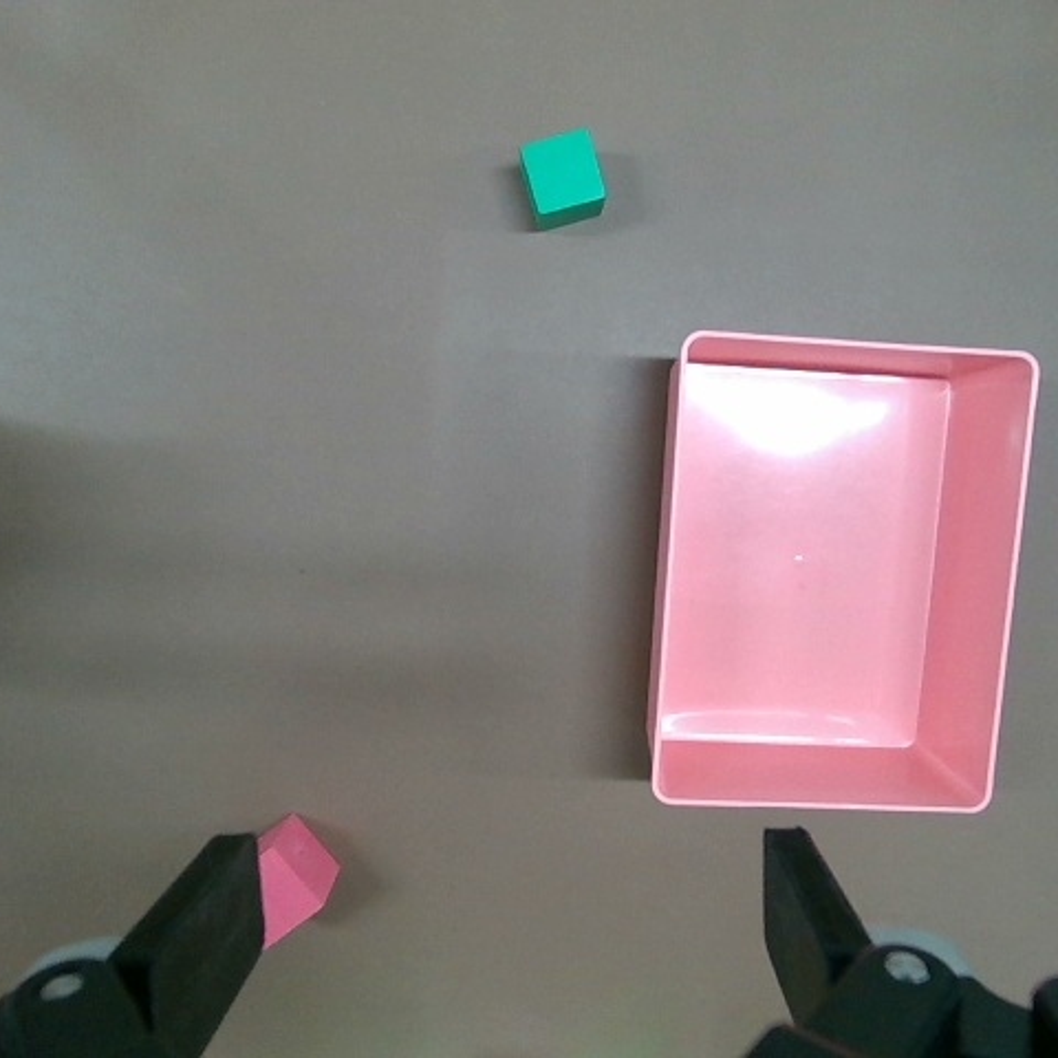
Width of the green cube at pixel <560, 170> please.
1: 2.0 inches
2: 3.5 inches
1
